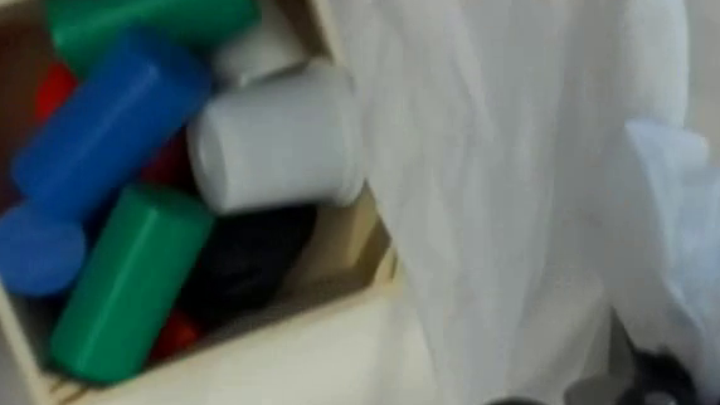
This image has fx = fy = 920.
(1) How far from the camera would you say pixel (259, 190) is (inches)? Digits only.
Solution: 12.2
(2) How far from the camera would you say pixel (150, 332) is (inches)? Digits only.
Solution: 12.3
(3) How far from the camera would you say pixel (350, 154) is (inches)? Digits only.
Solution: 12.5
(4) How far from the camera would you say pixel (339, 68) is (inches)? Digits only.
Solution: 12.7
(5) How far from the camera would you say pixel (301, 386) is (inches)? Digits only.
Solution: 14.9
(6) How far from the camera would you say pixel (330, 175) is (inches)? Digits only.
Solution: 12.5
